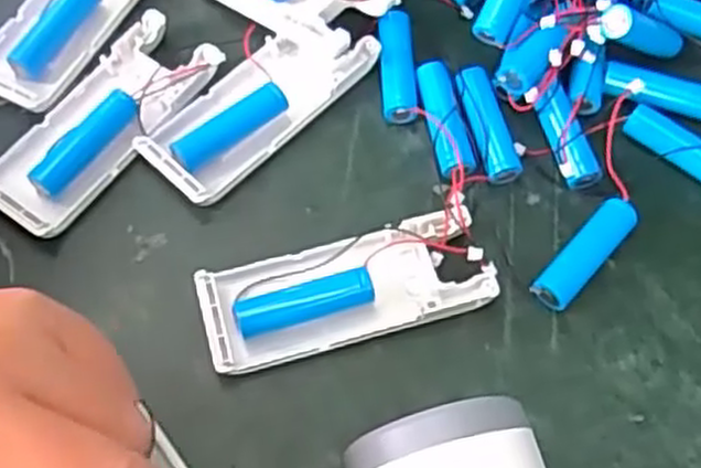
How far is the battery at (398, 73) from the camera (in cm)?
35.6
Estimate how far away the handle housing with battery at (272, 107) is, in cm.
34.1
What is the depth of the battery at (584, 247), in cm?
32.3
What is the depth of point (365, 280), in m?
0.305
